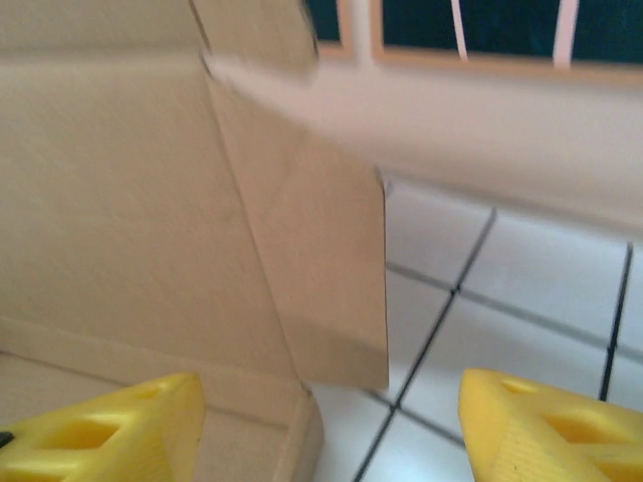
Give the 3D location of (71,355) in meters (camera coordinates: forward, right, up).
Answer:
(0.273, -0.173, -0.077)

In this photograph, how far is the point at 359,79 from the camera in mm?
383

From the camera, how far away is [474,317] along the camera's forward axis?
0.274 metres

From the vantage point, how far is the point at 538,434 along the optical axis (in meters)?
0.062

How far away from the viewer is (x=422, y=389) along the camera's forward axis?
9.60 inches

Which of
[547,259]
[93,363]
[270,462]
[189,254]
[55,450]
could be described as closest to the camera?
[55,450]

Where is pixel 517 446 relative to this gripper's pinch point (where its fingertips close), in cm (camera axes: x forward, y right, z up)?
(-2.7, 3.1, 0.1)

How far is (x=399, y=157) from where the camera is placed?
0.412 m

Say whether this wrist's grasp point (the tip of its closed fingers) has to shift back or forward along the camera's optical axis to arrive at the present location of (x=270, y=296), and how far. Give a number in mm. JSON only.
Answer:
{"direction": "forward", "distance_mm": 69}

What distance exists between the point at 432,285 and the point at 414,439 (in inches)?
4.47

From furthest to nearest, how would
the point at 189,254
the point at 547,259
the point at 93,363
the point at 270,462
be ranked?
the point at 547,259 → the point at 93,363 → the point at 270,462 → the point at 189,254

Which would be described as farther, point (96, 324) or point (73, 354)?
point (73, 354)

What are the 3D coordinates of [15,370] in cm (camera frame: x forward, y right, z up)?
(29.7, -23.1, -9.4)

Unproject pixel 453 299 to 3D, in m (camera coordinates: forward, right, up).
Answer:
(0.287, 0.096, -0.039)

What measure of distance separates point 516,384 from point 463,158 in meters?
0.326

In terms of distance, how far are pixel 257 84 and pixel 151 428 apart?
1.486 ft

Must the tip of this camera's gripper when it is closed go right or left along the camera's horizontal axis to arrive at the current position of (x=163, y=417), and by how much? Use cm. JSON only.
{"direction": "left", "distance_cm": 3.1}

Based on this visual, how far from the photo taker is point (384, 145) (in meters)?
0.413

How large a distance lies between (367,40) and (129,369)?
32.8 cm

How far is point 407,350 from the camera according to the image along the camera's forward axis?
263 mm

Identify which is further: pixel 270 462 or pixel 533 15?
pixel 533 15

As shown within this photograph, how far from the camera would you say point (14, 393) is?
0.927 ft

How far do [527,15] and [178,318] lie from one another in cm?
30.4

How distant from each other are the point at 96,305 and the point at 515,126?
1.091ft

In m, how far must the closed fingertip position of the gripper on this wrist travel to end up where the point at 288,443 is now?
0.146

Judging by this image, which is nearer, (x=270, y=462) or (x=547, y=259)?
(x=270, y=462)

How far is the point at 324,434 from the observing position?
0.766ft
